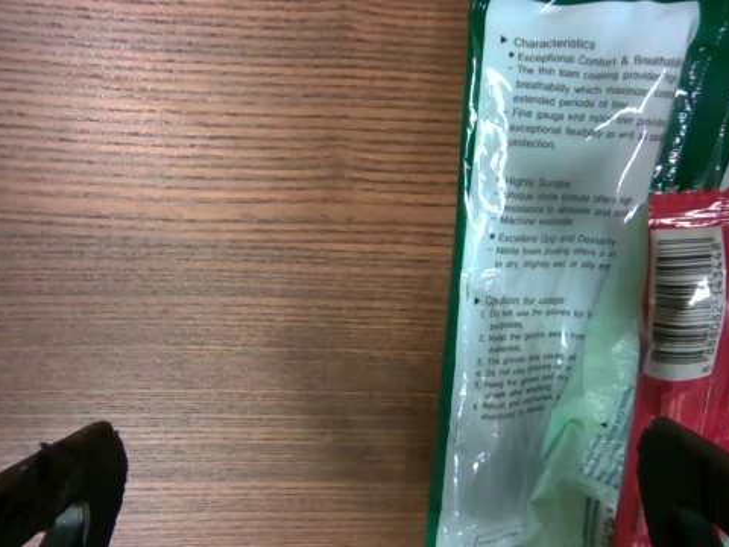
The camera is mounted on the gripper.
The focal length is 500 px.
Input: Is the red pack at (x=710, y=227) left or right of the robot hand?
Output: Right
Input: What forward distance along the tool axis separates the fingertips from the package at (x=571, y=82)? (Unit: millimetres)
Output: Around 62 millimetres
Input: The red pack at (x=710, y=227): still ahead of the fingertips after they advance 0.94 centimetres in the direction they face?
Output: Yep
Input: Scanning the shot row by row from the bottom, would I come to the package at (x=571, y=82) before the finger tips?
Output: Nope
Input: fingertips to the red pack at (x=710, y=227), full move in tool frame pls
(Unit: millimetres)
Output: 67 millimetres right, then 37 millimetres up, then 23 millimetres forward
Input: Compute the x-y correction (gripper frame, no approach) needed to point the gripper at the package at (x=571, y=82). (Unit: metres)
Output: 0.048 metres right, then 0.061 metres up
